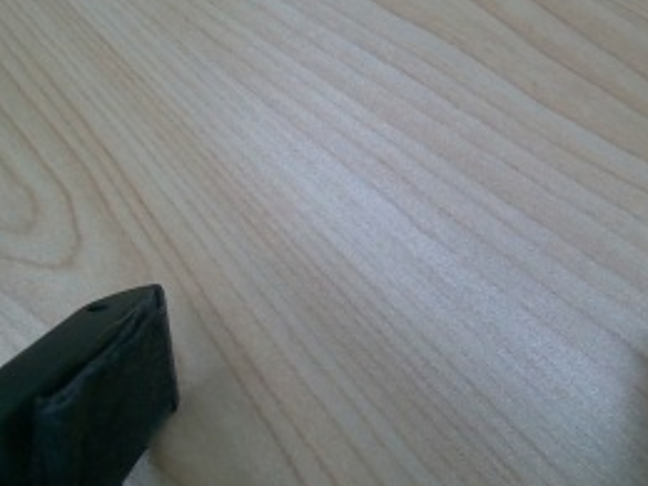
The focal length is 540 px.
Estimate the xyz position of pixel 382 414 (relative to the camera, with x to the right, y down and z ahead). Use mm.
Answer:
(10, 30, 93)

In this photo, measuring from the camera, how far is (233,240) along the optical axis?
0.113 meters

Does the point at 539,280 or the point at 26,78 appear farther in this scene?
the point at 26,78

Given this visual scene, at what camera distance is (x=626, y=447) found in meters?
0.085

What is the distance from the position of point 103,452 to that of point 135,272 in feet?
0.167

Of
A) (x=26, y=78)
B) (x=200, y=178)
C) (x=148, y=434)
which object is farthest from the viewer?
(x=26, y=78)

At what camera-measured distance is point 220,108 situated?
131 millimetres

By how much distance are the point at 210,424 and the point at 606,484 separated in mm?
67

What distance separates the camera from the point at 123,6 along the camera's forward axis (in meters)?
0.152

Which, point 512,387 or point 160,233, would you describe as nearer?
point 512,387

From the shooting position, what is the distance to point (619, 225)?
105 mm

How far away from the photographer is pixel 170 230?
0.116 metres

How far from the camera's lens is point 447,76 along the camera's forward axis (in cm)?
12.9

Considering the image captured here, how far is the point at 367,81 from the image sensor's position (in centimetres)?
13.1

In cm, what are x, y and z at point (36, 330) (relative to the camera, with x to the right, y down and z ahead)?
(-5.4, 1.7, 10.8)

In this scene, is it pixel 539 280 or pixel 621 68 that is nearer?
pixel 539 280

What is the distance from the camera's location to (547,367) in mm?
93

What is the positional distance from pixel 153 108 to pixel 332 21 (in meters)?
0.050

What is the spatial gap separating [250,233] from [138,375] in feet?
0.147

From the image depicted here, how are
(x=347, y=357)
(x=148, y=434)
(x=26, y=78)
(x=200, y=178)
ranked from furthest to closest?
(x=26, y=78), (x=200, y=178), (x=347, y=357), (x=148, y=434)

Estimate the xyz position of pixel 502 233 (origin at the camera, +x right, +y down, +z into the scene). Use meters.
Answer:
(0.036, -0.002, 0.107)

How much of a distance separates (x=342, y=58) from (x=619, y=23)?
2.84 inches
